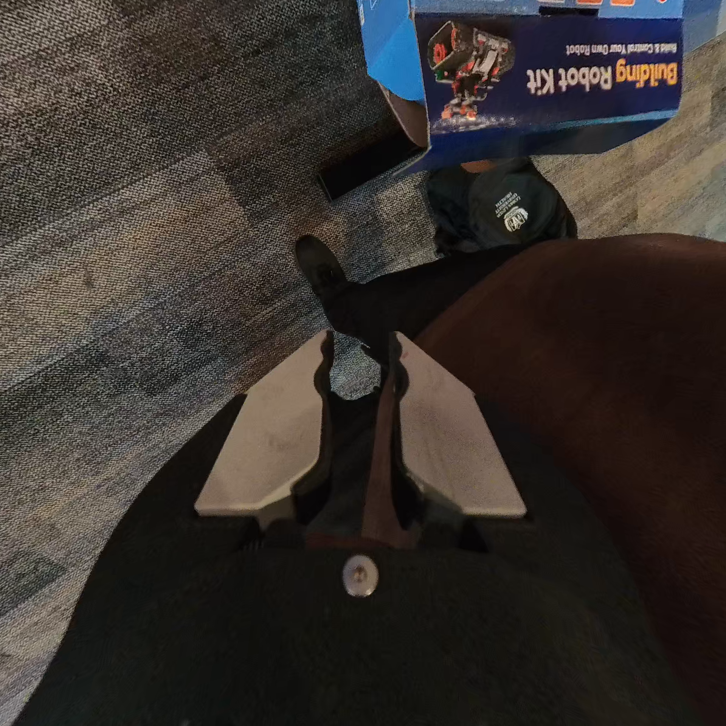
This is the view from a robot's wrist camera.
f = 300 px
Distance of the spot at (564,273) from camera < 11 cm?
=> Nope.
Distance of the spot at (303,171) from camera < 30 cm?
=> Nope.
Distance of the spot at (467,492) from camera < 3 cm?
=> Nope.
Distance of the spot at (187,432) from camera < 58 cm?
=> Nope.
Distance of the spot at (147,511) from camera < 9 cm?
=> Yep.
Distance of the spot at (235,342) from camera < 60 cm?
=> Nope.
